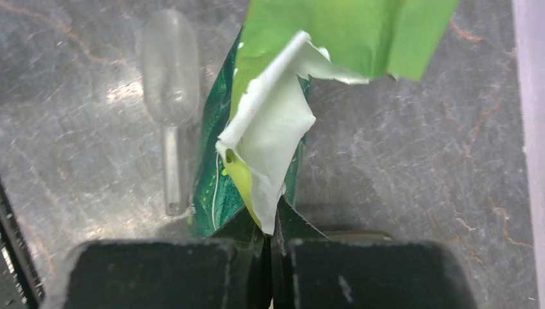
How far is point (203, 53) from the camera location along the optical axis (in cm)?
33.8

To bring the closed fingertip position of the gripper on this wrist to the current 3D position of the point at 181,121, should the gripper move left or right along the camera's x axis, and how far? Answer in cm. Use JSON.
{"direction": "left", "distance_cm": 10.9}

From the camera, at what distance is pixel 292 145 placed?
0.374 ft

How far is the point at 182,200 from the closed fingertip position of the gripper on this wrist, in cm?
23.3

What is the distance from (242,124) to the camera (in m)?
0.10

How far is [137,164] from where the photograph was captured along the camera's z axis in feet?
1.12

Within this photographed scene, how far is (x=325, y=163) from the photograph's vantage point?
37.8 centimetres

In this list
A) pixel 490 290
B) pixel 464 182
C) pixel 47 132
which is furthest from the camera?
pixel 490 290

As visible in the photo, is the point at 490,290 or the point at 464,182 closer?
the point at 464,182

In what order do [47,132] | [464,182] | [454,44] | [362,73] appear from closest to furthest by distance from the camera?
1. [362,73]
2. [47,132]
3. [454,44]
4. [464,182]

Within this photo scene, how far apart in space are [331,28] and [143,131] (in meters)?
0.28

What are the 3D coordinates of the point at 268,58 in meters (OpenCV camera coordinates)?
(-0.001, -0.042, 0.121)

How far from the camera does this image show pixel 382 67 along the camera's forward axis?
131 mm

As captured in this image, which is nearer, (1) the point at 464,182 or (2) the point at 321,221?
(2) the point at 321,221

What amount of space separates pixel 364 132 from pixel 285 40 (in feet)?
0.93

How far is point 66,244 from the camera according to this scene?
341 millimetres

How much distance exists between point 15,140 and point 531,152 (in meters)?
0.70

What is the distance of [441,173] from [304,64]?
0.38 metres

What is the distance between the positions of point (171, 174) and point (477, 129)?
1.435 ft

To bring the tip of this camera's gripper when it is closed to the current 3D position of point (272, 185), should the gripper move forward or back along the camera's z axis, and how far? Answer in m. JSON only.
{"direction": "back", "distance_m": 0.046}

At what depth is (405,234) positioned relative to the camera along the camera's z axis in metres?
0.41

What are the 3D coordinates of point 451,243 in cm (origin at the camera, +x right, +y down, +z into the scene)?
(27.8, 13.6, 42.3)

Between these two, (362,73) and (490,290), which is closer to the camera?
(362,73)

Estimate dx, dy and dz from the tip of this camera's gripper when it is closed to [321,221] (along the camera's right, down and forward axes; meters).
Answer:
(0.072, 0.075, 0.238)

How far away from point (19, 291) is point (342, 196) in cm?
42.6

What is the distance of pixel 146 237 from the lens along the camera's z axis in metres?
0.35

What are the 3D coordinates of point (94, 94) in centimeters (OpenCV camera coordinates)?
(-20.9, -7.1, 32.6)
